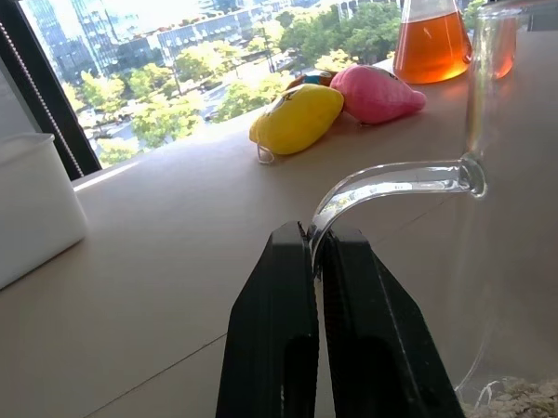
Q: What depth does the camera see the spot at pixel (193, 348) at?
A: 17.5 centimetres
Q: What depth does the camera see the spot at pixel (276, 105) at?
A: 35.6 centimetres
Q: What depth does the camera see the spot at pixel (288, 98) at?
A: 35.1 centimetres
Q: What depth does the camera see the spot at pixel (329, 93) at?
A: 36.1 centimetres
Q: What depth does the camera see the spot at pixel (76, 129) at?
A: 56.0 centimetres
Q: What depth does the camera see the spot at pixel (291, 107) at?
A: 35.1 centimetres
